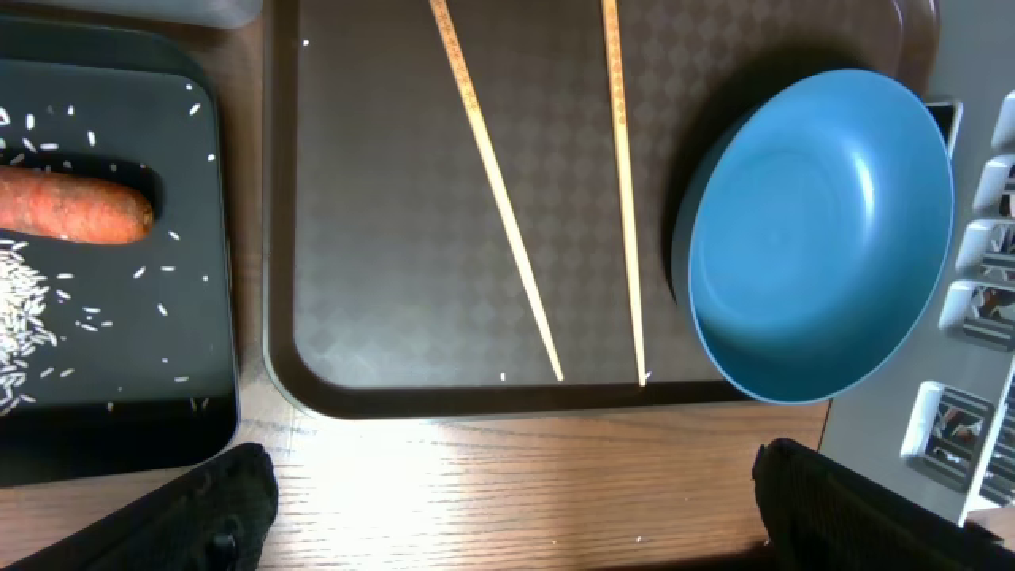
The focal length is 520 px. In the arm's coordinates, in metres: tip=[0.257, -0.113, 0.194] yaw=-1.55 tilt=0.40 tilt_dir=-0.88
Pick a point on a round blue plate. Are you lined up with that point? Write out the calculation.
Round blue plate: at (822, 230)
Going straight down, the gripper lands at: (394, 273)
Error right in the image: about 0.293 m
Error up in the image: about 0.018 m
Image right, in the arm's axes = (cos(yaw), sin(yaw)) = (cos(-1.55), sin(-1.55)) = (0.021, -1.000)
Image up, in the arm's axes = (-sin(yaw), cos(yaw)) = (1.000, 0.021)
Move = error right * image right + error up * image up = 0.293 * (0.021, -1.000) + 0.018 * (1.000, 0.021) = (0.024, -0.293) m
Target = tip + move = (0.257, -0.113) + (0.024, -0.293) = (0.281, -0.406) m
Length of the move = sqrt(0.024^2 + (-0.293)^2) = 0.294 m
Lined up (within 0.02 m)? 0.294 >= 0.02, so no
